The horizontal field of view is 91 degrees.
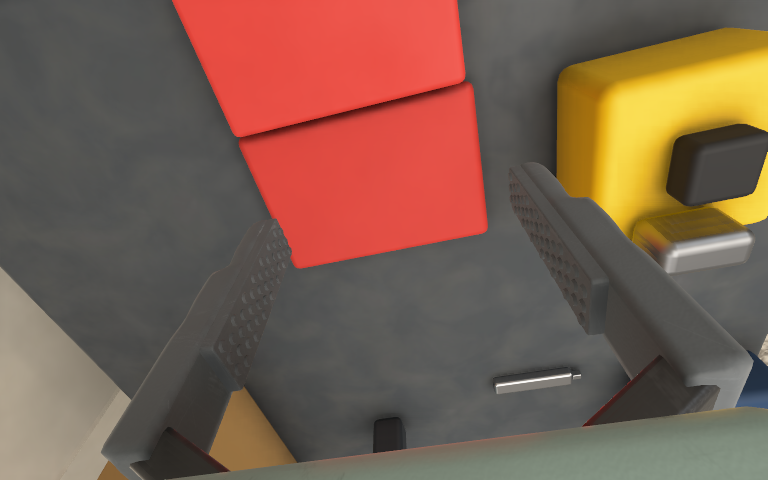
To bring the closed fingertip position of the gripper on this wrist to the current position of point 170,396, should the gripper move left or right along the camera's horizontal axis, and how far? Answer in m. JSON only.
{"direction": "left", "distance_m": 0.045}

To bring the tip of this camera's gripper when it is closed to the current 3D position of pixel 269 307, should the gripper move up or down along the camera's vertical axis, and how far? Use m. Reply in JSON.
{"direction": "down", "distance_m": 0.030}

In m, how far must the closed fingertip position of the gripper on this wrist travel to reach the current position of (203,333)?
0.07

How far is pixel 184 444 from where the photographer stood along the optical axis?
0.223 feet

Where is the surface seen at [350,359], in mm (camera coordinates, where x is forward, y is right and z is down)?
(344, -30, 108)

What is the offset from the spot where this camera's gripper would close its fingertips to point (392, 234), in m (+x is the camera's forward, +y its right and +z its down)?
(0.122, 0.003, 0.006)

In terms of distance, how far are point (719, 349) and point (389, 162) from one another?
0.620 ft

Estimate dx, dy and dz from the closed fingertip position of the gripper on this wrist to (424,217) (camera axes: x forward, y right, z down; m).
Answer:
(0.115, 0.023, -0.005)

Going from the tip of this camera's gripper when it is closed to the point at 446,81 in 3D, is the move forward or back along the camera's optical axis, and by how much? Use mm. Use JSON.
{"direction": "forward", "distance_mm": 60}

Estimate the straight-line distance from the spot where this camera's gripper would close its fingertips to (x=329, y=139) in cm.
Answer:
10.5

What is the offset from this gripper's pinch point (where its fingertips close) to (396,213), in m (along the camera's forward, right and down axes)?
(0.113, 0.005, -0.007)

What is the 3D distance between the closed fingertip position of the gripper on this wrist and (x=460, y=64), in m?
0.10

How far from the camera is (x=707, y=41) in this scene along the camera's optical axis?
0.592ft

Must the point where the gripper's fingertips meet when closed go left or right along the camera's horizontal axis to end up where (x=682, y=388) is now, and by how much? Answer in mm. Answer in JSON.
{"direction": "right", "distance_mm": 40}

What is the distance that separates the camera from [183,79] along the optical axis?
215 millimetres

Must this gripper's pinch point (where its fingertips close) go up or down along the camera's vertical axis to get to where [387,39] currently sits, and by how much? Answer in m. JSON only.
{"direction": "up", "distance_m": 0.087}

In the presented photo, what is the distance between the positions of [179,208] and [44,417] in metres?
0.33

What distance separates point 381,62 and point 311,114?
0.04m

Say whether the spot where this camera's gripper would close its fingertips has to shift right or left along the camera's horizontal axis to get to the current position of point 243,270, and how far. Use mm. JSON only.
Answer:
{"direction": "left", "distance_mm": 44}

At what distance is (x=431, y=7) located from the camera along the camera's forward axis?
177mm
